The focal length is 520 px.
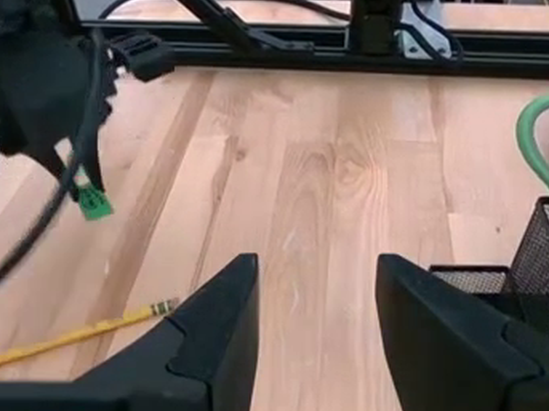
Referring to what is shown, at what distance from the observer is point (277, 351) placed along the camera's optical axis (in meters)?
0.341

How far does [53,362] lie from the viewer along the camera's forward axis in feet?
1.112

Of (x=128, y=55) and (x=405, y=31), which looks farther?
(x=405, y=31)

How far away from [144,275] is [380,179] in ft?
0.700

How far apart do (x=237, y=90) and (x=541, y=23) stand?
1.272 ft

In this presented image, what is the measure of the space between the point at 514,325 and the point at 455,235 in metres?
0.348

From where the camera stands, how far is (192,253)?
0.400 metres

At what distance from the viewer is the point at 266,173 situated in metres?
0.461

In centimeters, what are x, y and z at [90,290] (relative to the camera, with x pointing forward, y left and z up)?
(37.9, 13.5, -6.2)

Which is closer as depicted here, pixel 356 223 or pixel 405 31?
pixel 356 223

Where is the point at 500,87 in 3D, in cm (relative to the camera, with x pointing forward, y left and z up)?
(54.5, -23.9, 12.6)

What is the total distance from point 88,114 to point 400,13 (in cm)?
38.2

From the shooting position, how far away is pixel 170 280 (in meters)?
0.383

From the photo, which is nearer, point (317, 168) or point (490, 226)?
point (490, 226)

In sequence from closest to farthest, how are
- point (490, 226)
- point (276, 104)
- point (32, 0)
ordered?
point (32, 0) < point (490, 226) < point (276, 104)

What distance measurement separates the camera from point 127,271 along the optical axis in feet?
1.278

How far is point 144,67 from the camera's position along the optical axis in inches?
13.29

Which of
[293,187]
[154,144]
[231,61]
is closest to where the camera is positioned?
[293,187]

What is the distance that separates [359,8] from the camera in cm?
53.9

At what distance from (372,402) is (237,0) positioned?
0.576 metres

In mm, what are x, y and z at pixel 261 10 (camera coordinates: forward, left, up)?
(681, 18, 262)

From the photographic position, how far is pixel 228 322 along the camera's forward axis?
0.073m

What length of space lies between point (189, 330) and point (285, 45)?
0.538 m
